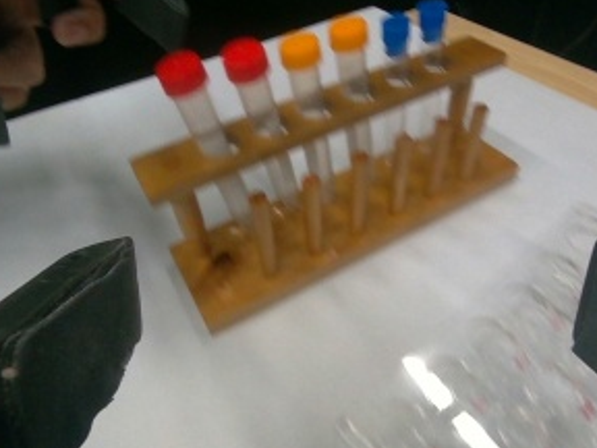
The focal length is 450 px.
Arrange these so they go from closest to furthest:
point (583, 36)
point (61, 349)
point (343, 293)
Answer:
point (61, 349), point (343, 293), point (583, 36)

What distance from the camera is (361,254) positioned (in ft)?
0.916

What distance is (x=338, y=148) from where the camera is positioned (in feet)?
1.223

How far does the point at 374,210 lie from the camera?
0.295 metres

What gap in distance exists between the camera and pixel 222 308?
250 mm

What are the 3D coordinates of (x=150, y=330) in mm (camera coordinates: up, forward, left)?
(-62, 261, 85)

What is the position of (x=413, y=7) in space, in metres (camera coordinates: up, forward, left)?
(0.715, 1.481, -0.381)

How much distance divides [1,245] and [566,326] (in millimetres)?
367

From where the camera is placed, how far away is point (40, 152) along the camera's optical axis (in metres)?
0.404

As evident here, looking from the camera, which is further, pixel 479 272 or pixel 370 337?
pixel 479 272

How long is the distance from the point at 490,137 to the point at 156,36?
0.878ft

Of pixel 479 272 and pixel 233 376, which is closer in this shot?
pixel 233 376

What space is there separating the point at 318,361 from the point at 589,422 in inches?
5.17

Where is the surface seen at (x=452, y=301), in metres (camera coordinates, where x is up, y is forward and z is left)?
(-0.045, 0.259, -0.090)

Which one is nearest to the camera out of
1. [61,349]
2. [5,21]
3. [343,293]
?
[61,349]

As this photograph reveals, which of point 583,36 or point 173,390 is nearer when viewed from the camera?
point 173,390

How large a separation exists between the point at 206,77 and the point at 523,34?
4.968ft

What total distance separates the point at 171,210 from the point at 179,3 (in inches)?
6.13

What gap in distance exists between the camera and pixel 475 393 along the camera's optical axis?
218 mm

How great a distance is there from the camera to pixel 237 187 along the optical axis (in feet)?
0.856

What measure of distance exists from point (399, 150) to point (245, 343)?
0.138 metres

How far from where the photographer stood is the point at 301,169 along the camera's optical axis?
357mm

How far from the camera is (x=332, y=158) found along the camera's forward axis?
1.192ft
